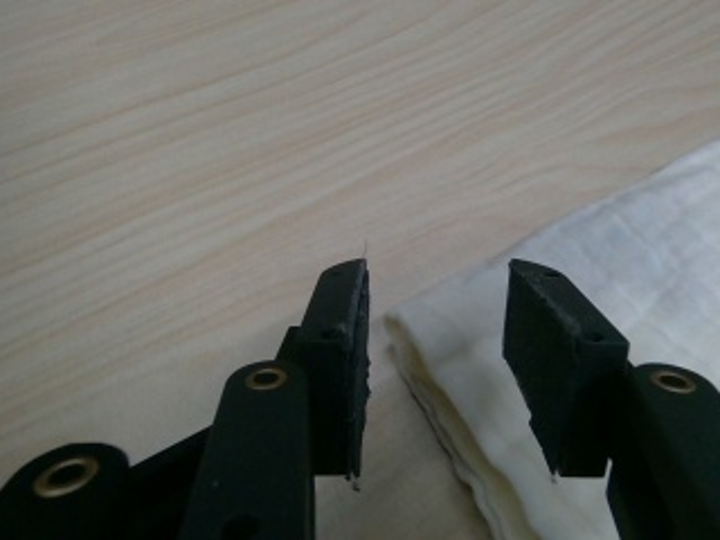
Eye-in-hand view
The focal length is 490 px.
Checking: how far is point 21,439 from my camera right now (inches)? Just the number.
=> 5.0
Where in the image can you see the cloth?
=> 709,257
